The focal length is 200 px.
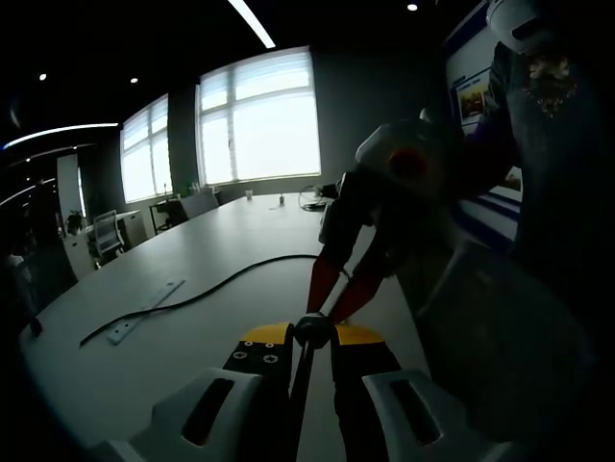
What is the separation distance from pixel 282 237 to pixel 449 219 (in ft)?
6.634

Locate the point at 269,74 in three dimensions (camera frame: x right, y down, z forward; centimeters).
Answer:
(-51.8, -208.8, 204.6)

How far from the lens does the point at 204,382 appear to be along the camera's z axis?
48mm

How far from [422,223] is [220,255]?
653 millimetres

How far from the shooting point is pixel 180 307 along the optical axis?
38.3cm

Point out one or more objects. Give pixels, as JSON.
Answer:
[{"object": "black cable gland", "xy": [313, 330]}, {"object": "white power strip", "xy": [129, 323]}, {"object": "long black cable", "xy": [211, 290]}]

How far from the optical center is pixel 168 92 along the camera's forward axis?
2.308 meters

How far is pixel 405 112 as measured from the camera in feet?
6.059

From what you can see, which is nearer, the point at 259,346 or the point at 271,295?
the point at 259,346

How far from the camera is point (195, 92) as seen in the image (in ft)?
7.380

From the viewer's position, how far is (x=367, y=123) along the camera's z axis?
2.007 meters

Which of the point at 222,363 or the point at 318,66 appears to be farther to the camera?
the point at 318,66

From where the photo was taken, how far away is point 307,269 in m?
0.541

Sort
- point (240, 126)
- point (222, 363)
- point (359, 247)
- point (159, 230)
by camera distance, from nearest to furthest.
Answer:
point (222, 363), point (359, 247), point (240, 126), point (159, 230)

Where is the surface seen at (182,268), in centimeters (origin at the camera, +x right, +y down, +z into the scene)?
(-42.5, 11.8, 57.9)

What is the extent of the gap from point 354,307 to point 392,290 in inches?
12.31

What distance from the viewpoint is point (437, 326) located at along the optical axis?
0.830ft

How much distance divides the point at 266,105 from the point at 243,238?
218.6cm
